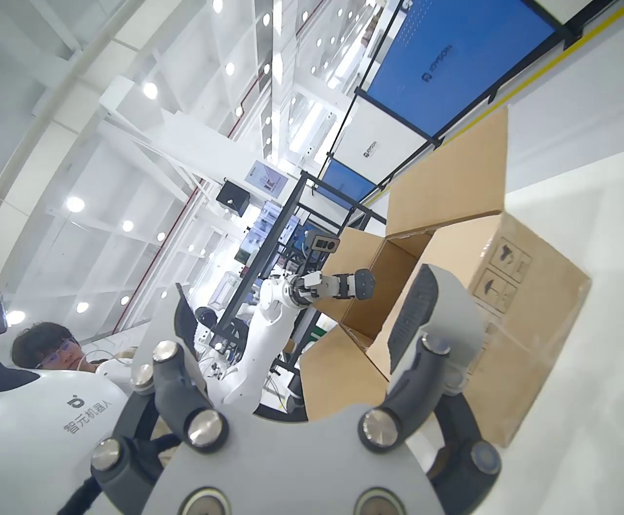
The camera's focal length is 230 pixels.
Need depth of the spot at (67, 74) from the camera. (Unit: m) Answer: The spot at (67, 74) sits about 2.514 meters away.
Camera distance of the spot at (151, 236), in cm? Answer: Somewhere near 518.3 centimeters.
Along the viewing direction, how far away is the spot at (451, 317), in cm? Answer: Maybe 7.7 centimeters.
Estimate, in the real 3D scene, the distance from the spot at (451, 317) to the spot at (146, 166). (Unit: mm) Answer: The distance is about 5347 millimeters.
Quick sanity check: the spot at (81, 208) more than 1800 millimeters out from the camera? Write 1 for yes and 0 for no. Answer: 1
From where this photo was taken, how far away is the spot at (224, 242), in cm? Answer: The spot at (224, 242) sits about 595.4 centimeters away.
